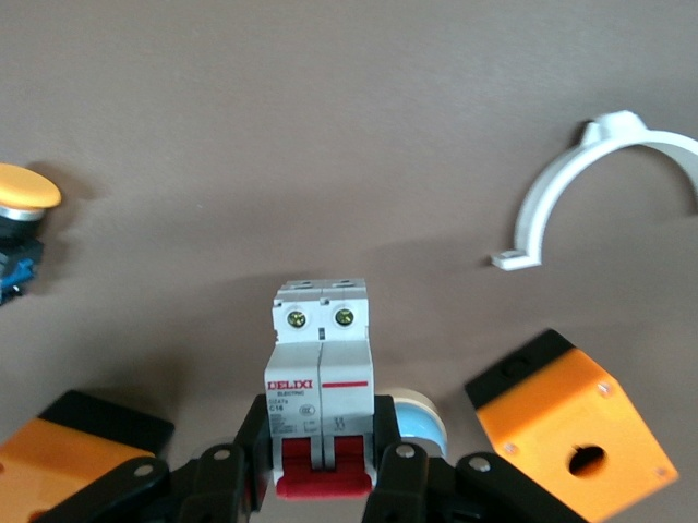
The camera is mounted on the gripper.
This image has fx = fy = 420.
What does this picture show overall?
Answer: It shows a black gripper at a circuit breaker, with orange and black blocks, a curved white part and a yellow-topped button around it on a plain greyish surface.
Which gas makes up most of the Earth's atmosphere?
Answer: Nitrogen makes up most of the Earth's atmosphere.
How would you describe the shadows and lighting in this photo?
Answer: Soft shadows in fairly dim light
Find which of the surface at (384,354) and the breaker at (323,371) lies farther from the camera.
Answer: The more distant is the surface at (384,354).
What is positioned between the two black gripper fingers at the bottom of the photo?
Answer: A white circuit breaker with a red switch is between the black fingers.
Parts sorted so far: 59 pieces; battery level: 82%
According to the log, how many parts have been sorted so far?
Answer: 59 pieces
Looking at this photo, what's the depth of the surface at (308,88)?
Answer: The camera is 9.3 in from the surface at (308,88).
